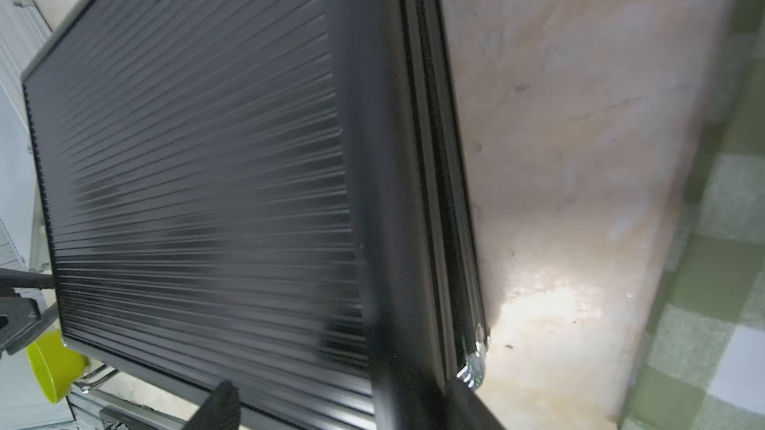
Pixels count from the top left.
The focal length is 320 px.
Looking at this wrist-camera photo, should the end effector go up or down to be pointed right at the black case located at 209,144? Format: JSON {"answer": "up"}
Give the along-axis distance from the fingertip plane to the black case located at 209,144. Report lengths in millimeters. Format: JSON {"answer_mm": 59}
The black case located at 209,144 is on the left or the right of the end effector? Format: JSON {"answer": "left"}
